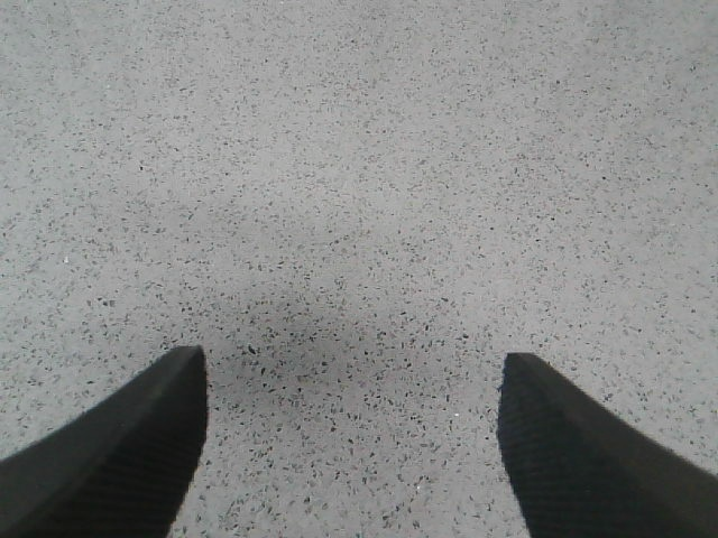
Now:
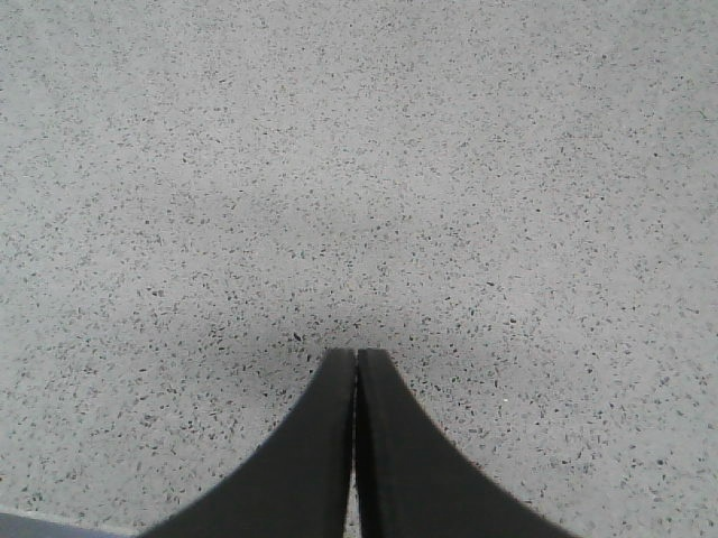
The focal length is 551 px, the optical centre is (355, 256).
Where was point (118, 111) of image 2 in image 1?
[73, 115]
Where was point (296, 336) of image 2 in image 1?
[251, 349]
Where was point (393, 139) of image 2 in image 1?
[353, 154]
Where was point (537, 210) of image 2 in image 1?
[491, 228]
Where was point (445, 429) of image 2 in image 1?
[397, 444]
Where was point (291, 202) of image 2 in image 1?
[249, 213]
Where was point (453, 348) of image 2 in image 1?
[408, 362]
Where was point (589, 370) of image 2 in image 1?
hidden
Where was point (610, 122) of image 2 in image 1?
[562, 146]
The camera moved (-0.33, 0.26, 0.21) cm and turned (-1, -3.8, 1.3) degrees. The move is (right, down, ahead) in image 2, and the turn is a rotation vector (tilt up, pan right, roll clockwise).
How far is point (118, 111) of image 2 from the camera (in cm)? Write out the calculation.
Same point in image 1: (73, 115)
Lens distortion: small
Corrected for the turn = (73, 115) rotated by (1, 3.8, -1.3) degrees = (113, 115)
Disparity in x = 113 − 118 = -5 px, too small to triangulate
Estimated depth ≈ 37.4 cm
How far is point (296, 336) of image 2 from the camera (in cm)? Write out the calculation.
Same point in image 1: (251, 349)
Lens distortion: small
Corrected for the turn = (251, 349) rotated by (1, 3.8, -1.3) degrees = (291, 340)
Disparity in x = 291 − 296 = -5 px, too small to triangulate
Estimated depth ≈ 30.0 cm
